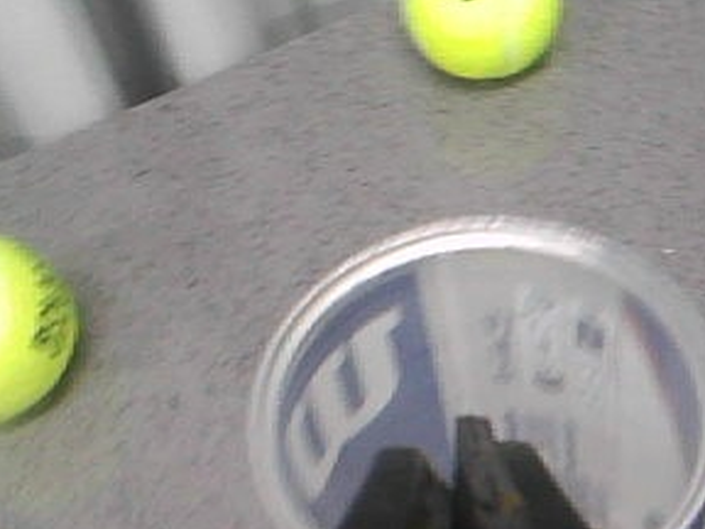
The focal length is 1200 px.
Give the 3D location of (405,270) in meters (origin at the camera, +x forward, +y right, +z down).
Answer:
(0.206, 0.009, 0.001)

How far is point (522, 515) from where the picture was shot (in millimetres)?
95

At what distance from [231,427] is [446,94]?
0.182 m

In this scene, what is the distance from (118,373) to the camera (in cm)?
46.4

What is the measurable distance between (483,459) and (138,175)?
1.431 feet

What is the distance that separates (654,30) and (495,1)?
10.2cm

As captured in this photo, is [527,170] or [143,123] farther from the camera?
[143,123]

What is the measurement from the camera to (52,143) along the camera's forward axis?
1.765 ft

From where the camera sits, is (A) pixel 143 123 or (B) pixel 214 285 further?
(A) pixel 143 123

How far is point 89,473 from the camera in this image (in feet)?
1.438

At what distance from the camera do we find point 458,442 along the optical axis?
0.386 ft

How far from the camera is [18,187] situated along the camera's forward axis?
0.535 m

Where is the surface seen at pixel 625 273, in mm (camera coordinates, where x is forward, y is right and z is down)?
(202, 46, 1)

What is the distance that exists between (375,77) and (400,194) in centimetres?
7.3

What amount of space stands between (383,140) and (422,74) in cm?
4.3

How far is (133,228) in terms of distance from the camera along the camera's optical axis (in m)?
0.509

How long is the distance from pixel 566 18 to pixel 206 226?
193 millimetres

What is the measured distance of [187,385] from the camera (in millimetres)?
455

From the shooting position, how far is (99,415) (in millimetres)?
454

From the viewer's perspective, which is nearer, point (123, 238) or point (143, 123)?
point (123, 238)

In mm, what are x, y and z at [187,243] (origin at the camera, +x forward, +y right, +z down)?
(499, -67, -9)
